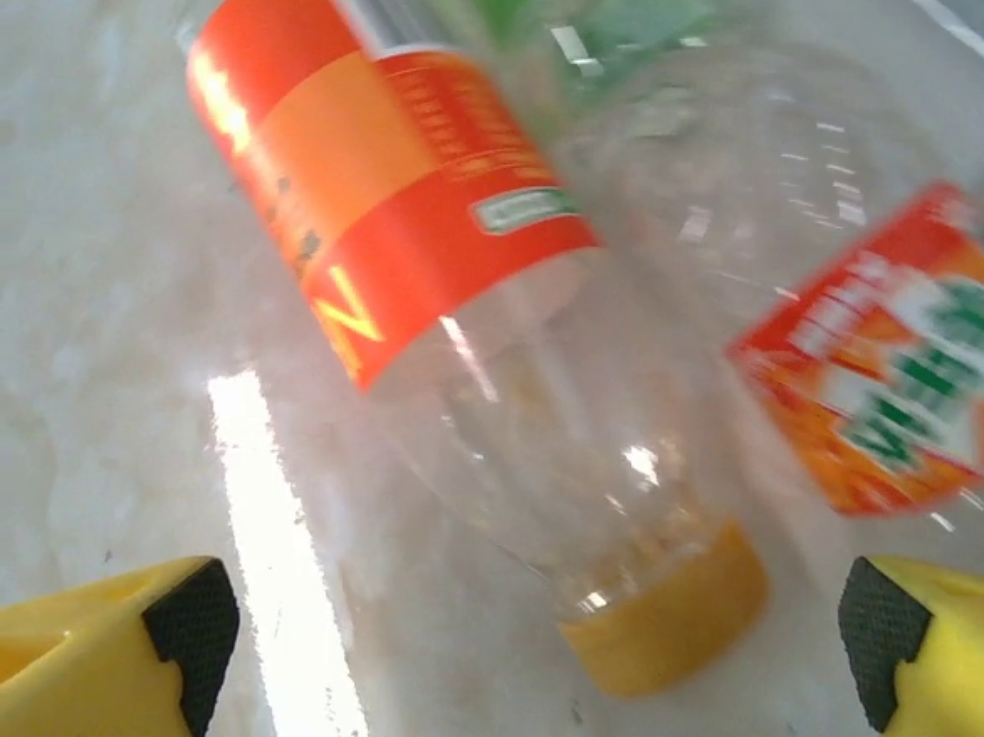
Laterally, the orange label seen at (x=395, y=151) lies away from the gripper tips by 25 millimetres to the left.
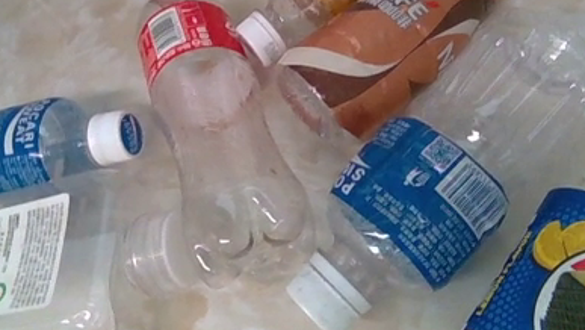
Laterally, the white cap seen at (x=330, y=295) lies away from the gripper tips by 29 millimetres to the right.
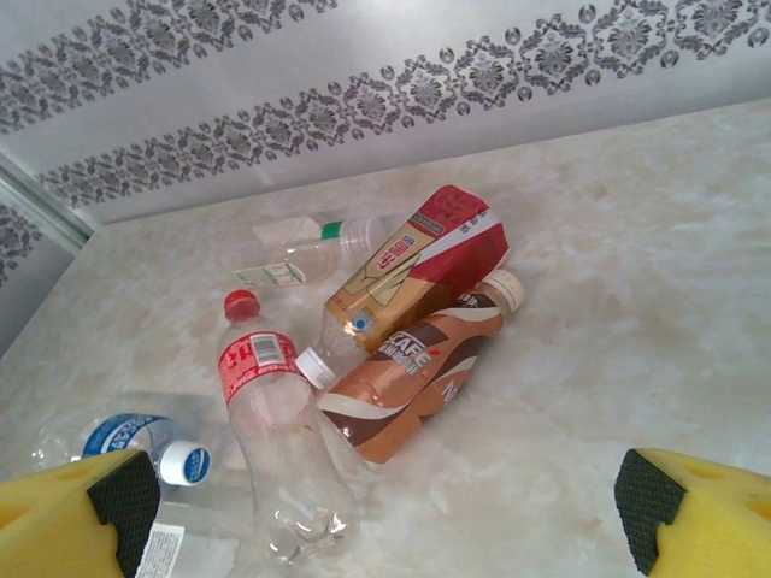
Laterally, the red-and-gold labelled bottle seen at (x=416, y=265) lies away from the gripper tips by 22 millimetres to the right.
